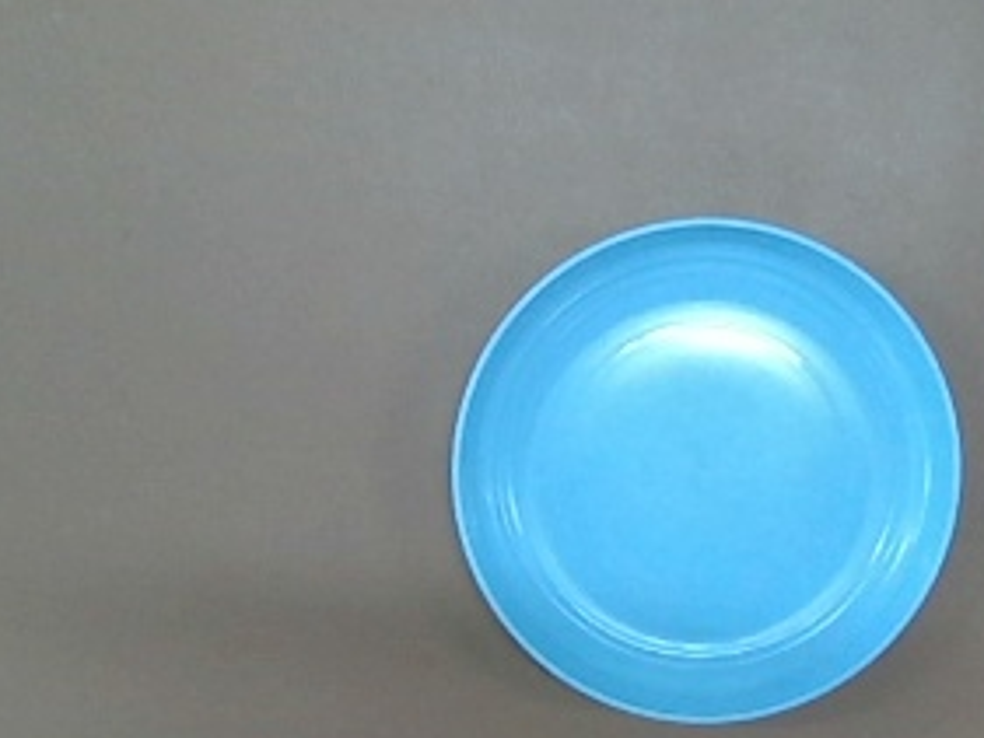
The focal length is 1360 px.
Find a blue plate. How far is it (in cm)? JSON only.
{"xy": [702, 470], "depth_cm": 54.3}
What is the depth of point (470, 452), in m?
0.525
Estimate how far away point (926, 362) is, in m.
0.519
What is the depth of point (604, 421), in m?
0.539
